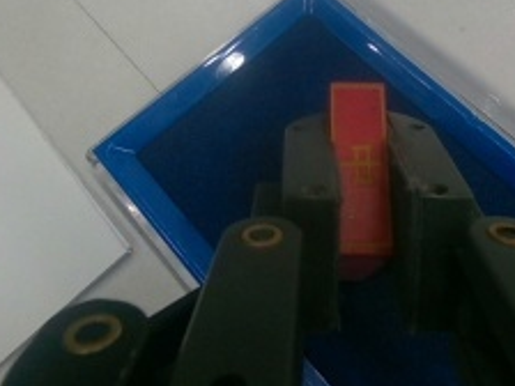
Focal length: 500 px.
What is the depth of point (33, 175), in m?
0.150
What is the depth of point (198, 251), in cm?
12.4
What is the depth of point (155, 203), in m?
0.129
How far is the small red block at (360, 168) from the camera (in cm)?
10.0
